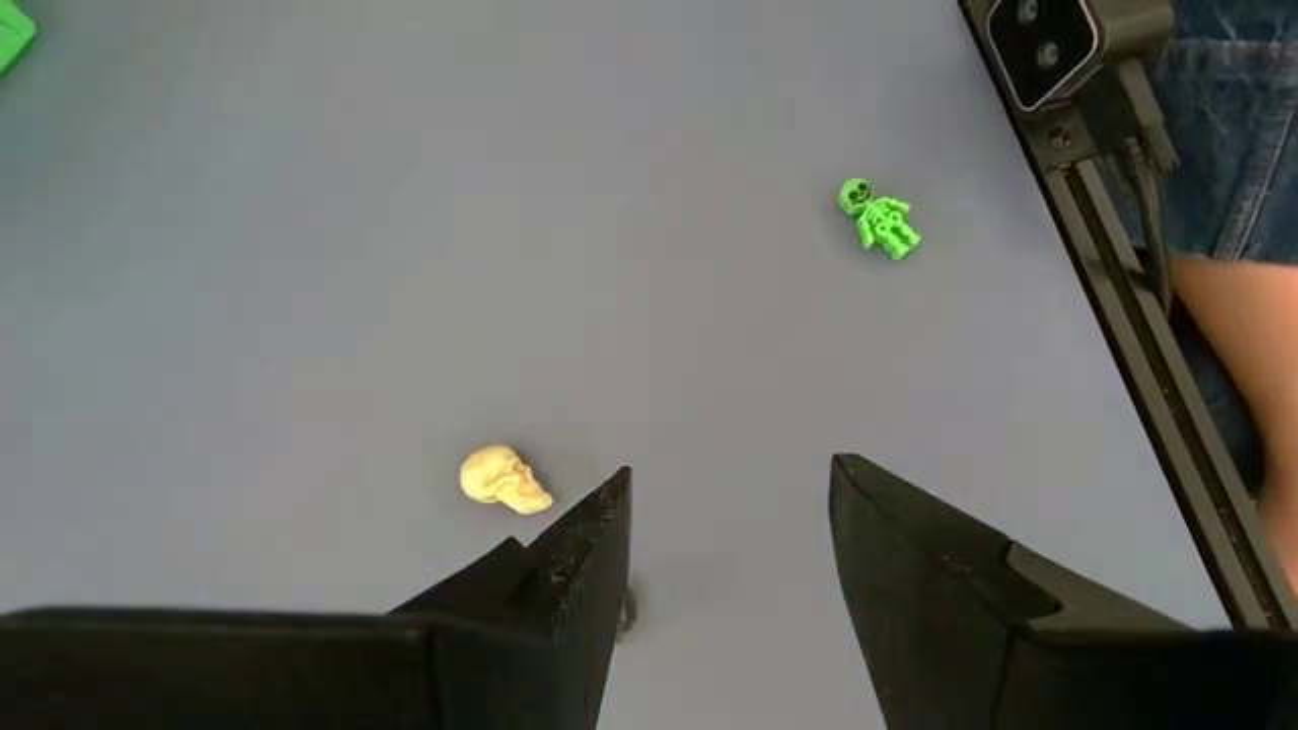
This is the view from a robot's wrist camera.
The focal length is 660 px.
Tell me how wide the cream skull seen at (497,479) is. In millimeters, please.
18 millimeters

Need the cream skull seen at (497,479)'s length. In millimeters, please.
28 millimeters

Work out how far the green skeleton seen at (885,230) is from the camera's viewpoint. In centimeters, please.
24.0 centimeters

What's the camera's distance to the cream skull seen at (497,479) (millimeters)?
230 millimeters

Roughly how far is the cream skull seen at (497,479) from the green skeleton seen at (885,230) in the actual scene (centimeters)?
16.6 centimeters

